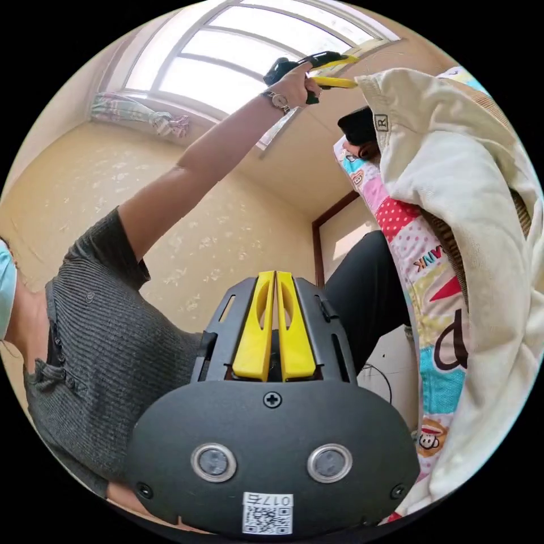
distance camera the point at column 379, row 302 roughly 0.310m
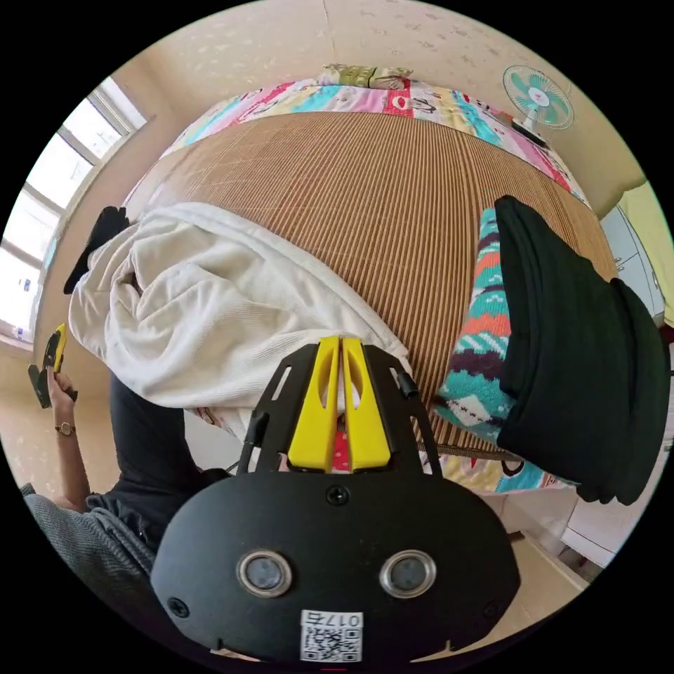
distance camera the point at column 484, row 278 roughly 0.215m
